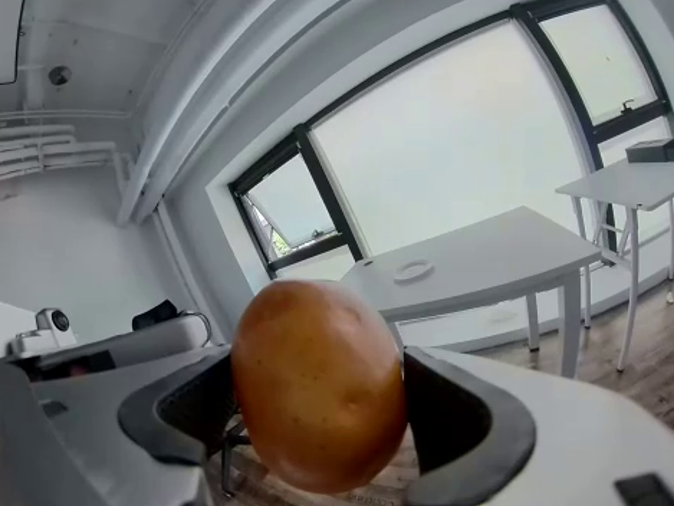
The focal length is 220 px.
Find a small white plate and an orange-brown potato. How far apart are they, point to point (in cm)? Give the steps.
Small white plate: pixel (414, 270), depth: about 72.4 cm
Orange-brown potato: pixel (318, 373), depth: about 6.6 cm
Gap across the image: about 35.7 cm
Depth gap = 72.4 - 6.6 = 65.8 cm
Distance = sqrt(gap across the image^2 + depth gap^2) = sqrt(35.7^2 + 65.8^2) = 74.9 cm
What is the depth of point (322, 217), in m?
1.928
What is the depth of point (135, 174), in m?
1.399
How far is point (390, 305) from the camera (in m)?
0.587
